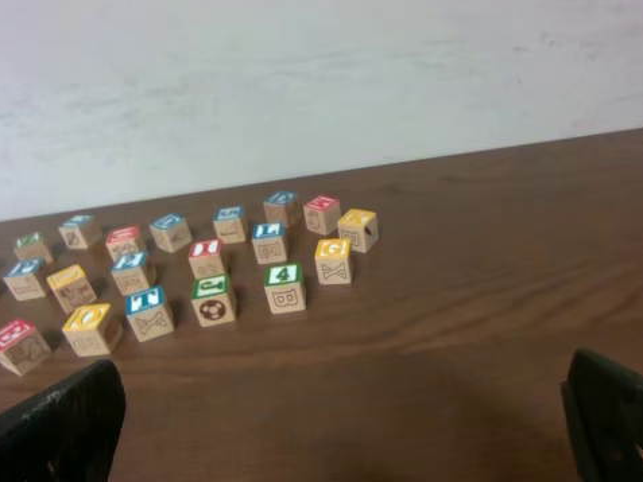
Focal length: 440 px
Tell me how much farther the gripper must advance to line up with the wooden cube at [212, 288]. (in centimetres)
24.4

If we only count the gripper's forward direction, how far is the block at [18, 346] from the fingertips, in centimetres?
20.0

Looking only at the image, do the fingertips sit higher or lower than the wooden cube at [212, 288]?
lower

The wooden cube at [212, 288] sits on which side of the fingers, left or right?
left

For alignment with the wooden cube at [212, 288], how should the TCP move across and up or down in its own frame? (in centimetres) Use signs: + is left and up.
10.5, -12.1

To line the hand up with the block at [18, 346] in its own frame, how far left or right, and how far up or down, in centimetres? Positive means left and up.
25.0, -14.8

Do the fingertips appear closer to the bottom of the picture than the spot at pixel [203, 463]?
no

